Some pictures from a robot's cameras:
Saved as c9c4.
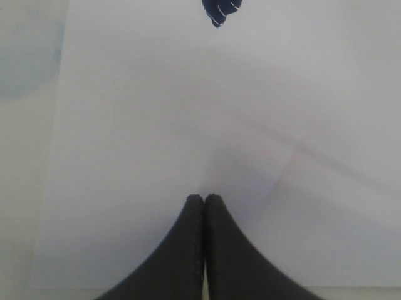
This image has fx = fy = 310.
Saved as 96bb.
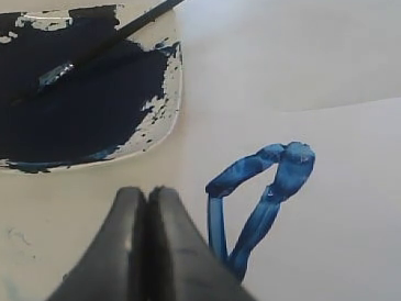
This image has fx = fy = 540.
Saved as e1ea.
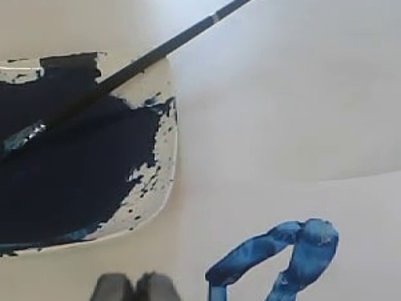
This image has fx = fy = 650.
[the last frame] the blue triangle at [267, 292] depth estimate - 43 centimeters
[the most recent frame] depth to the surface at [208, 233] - 47 centimeters
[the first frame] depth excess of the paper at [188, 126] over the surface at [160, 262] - 7 centimeters
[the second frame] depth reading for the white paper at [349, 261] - 40 centimeters
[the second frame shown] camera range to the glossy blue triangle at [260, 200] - 44 centimeters
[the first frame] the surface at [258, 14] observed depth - 16 centimeters
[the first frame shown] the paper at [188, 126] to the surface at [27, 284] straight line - 9 centimeters
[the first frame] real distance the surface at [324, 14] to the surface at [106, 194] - 14 centimeters
